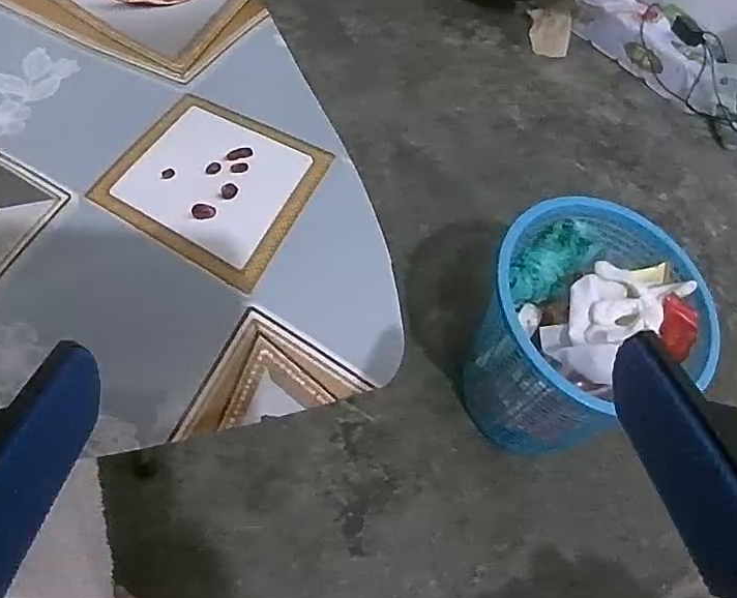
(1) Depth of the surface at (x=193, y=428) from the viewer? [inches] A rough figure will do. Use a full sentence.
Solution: Measured from the camera, the surface at (x=193, y=428) is 7 in away.
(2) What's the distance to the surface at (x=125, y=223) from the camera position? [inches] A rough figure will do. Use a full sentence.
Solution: The surface at (x=125, y=223) is at a depth of 8 in.
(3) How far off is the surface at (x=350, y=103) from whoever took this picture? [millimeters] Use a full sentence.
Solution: The surface at (x=350, y=103) is at a depth of 978 mm.
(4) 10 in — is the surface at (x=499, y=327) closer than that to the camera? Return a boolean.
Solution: false
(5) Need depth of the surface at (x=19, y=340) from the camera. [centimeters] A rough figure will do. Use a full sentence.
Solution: From the lens, the surface at (x=19, y=340) is about 18 cm away.
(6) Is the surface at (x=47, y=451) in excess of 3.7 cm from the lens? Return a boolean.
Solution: true
